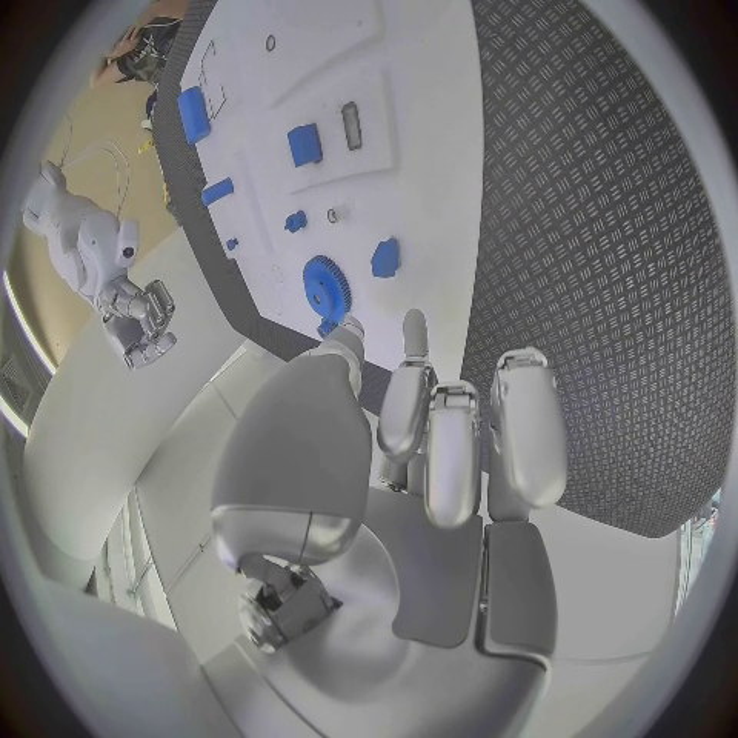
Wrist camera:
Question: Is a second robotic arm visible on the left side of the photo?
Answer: Yes, one is visible.

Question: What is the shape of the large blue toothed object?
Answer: It is a round disc with teeth around its rim.

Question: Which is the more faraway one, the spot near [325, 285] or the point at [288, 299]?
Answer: The point at [288, 299]

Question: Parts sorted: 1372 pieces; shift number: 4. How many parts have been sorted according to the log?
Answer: 1372 pieces

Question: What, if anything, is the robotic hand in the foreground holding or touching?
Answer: The thumb of the hand appears to be at or very near a small blue piece at the edge of the white board.

